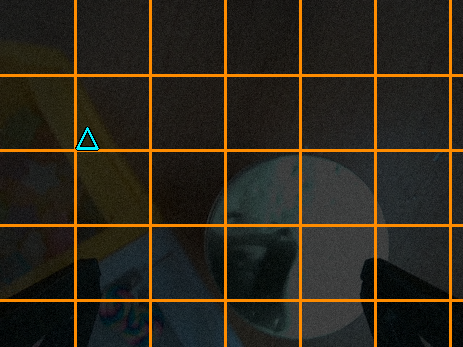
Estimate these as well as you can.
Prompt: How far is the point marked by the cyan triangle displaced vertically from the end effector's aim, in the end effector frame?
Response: Up by 2.5 cm

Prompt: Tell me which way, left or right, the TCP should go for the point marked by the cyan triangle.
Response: Left

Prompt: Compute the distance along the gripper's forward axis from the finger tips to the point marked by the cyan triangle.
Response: 7.4 cm

